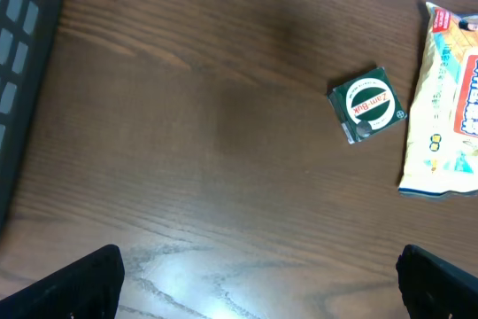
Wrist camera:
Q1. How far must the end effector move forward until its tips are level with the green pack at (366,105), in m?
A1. 0.228 m.

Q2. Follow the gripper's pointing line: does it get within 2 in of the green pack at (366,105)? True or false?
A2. False.

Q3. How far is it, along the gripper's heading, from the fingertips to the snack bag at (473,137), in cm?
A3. 20.6 cm.

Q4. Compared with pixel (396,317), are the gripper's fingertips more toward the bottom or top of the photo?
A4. Top.

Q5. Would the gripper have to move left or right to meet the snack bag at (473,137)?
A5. Right.

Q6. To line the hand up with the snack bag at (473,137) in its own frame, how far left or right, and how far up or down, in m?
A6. 0.224 m to the right / 0.037 m down.

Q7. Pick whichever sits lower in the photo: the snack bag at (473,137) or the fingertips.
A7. The fingertips.

